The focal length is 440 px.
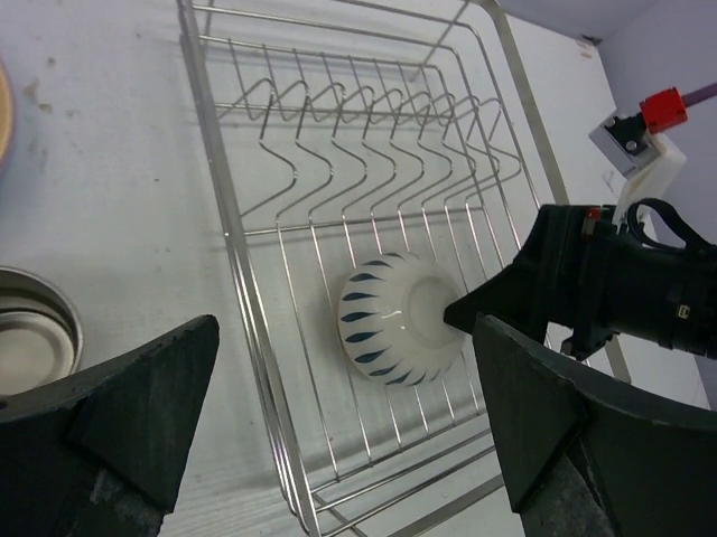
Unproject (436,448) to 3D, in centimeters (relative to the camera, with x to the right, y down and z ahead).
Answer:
(6.3, 15.8, 38.9)

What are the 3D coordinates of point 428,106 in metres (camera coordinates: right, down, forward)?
(0.071, -0.186, 0.489)

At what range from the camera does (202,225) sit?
338mm

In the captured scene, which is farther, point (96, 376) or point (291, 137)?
point (291, 137)

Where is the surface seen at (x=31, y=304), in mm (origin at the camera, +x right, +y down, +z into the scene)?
(-202, 20, 262)

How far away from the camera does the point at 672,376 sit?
0.621 metres

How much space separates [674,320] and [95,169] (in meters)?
0.385

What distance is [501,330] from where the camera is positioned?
12.5cm

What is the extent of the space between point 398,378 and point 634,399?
259mm

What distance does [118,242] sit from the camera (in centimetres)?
30.6

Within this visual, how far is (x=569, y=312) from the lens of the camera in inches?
10.61

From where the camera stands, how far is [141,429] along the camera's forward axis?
10.0 centimetres

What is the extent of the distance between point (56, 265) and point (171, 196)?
9.1 centimetres

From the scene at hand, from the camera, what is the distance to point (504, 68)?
60.3 cm

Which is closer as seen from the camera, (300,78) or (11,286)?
(11,286)

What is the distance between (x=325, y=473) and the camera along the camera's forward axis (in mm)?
334

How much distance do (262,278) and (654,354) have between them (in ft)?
1.867

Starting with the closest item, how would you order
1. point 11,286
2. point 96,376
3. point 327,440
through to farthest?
1. point 96,376
2. point 11,286
3. point 327,440

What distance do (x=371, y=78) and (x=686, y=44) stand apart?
58.4 cm

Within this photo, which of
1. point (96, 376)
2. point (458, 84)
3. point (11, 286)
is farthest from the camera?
point (458, 84)

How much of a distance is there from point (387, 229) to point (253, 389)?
0.194 meters

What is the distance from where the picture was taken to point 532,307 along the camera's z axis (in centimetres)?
26.3

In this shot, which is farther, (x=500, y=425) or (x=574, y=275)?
(x=574, y=275)
